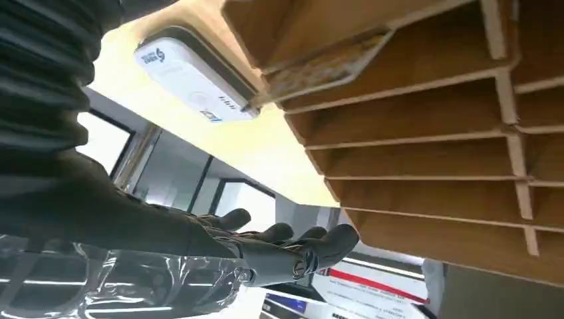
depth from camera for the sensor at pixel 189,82 Roughly 11.5 in.
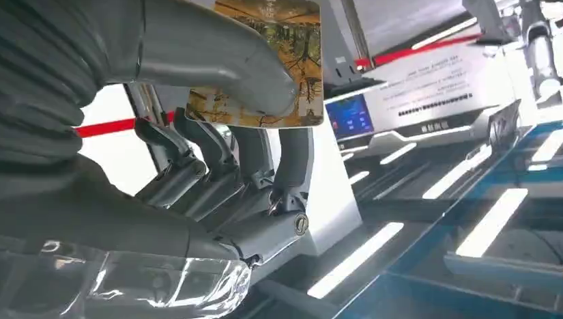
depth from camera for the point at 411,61 Roughly 275.3 in.
